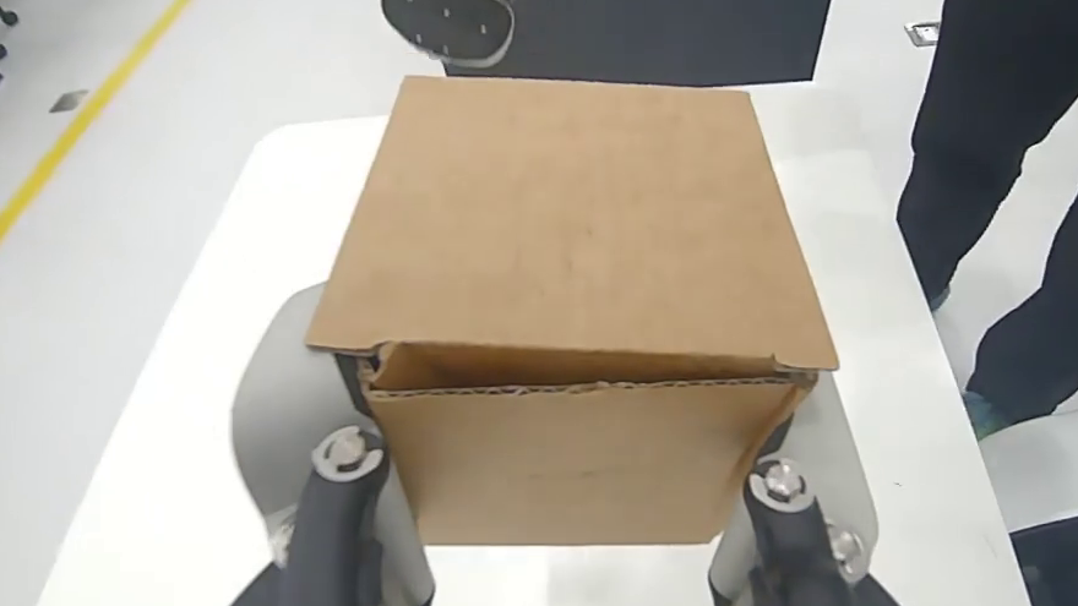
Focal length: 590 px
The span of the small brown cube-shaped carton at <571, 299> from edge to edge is 0.081 metres.
